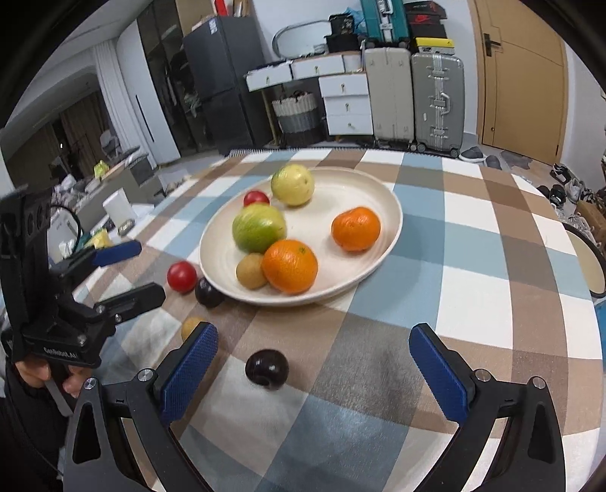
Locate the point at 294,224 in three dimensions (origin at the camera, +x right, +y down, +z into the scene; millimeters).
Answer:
(-21, -40, 242)

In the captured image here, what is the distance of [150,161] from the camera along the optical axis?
8.335ft

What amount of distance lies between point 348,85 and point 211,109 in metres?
1.321

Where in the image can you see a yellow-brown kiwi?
(191,326)

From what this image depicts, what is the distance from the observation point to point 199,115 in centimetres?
186.5

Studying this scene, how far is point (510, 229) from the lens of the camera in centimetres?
18.4

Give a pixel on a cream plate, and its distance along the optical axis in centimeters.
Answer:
(378, 204), 22.7 centimeters

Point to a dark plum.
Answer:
(208, 293)

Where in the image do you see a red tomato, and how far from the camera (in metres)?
(181, 276), 0.191 metres

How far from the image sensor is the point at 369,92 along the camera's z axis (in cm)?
121.3

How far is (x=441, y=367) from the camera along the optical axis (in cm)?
7.4

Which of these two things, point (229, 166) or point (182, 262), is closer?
point (182, 262)

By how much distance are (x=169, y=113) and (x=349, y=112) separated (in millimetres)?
2120

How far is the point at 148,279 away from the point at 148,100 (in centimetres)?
315.8

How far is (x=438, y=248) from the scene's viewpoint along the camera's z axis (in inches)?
7.40

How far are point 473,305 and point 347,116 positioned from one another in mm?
1672

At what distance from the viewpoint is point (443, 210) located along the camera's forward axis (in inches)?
8.74

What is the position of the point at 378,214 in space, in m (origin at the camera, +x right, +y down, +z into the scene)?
(0.064, -0.047, 0.222)

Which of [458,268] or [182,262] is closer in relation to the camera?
[458,268]

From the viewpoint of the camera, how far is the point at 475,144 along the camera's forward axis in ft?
4.658

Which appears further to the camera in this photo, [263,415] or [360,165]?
[360,165]
